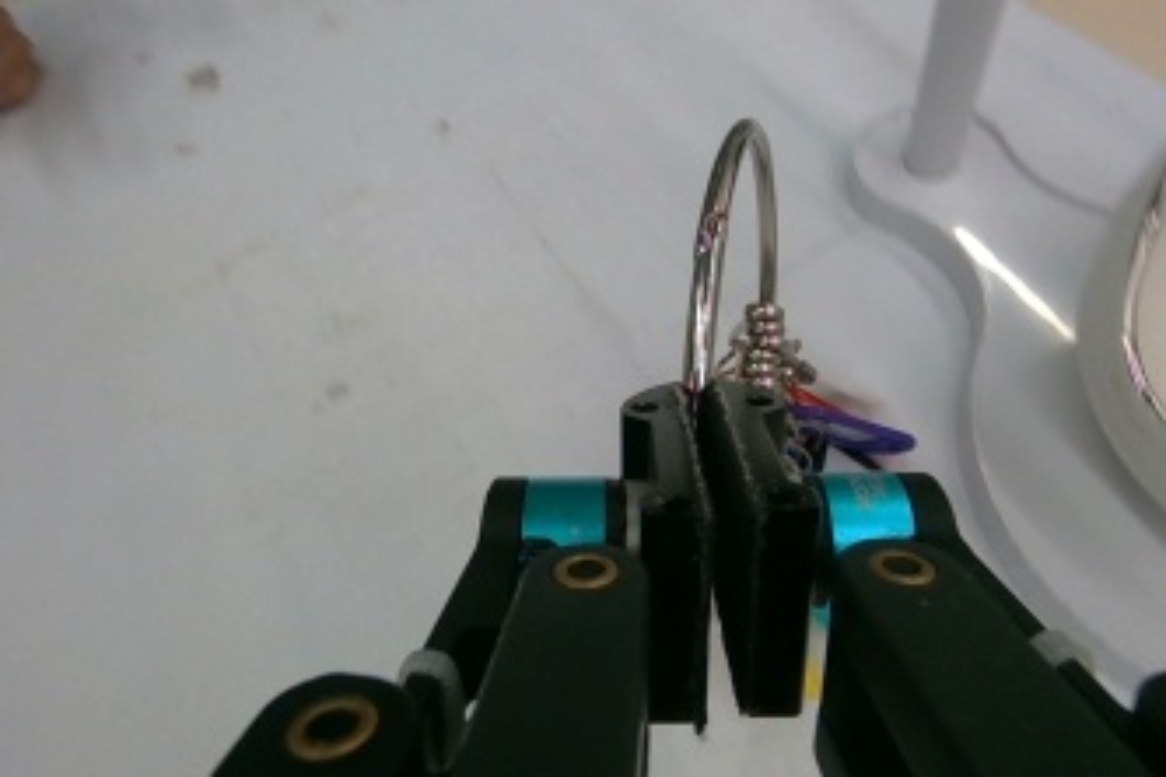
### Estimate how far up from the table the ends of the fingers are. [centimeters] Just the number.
12.5

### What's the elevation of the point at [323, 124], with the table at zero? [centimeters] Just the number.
0.0

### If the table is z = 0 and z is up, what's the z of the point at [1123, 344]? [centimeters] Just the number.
7.1

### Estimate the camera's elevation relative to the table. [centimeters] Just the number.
22.7

